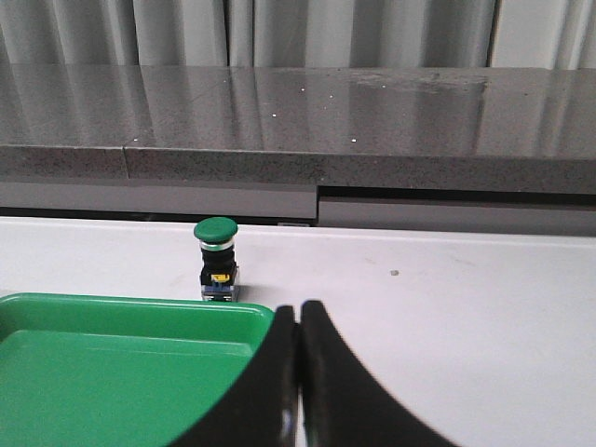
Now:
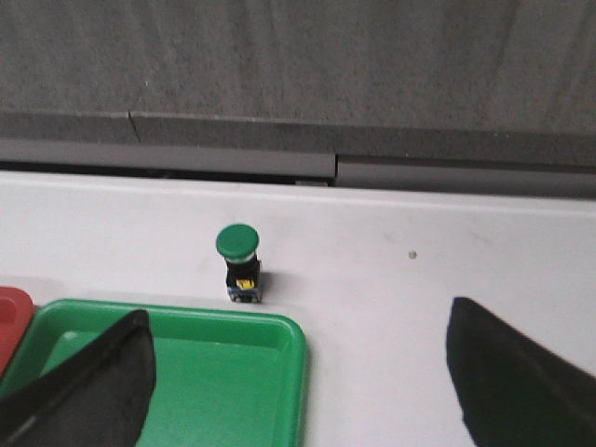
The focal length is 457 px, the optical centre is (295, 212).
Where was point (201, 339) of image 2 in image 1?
[166, 336]
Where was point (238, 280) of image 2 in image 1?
[213, 275]
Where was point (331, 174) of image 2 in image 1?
[314, 215]
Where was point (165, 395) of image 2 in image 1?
[116, 385]
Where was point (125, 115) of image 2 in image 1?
[119, 148]
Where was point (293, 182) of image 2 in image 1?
[276, 224]
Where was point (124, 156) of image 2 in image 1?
[111, 198]
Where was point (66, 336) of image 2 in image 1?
[17, 335]
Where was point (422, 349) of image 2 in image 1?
[410, 347]
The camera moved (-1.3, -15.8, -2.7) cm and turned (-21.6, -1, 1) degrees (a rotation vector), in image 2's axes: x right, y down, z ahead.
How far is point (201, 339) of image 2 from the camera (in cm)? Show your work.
In image 1: (166, 336)
Lens distortion: small
Corrected for the turn = (166, 336) rotated by (21.6, 1, -1) degrees = (179, 163)
Shift in y = 163 − 339 = -176 px
Pixels from centre = 163 − 212 = -49 px
Depth = (focal length × move down − pixels from centre × move ahead) / shift = (457 × (-15.8) − (-49) × (-2.7)) / (-176) = (-7220.6 − 132.3) / (-176) = -7352.9 / (-176) = 41.8 cm
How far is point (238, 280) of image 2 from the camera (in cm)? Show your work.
In image 1: (213, 275)
Lens distortion: small
Corrected for the turn = (213, 275) rotated by (21.6, 1, -1) degrees = (219, 102)
Shift in y = 102 − 280 = -178 px
Pixels from centre = 102 − 212 = -110 px
Depth = (focal length × move down − pixels from centre × move ahead) / shift = (457 × (-15.8) − (-110) × (-2.7)) / (-178) = (-7220.6 − 297) / (-178) = -7517.6 / (-178) = 42.2 cm
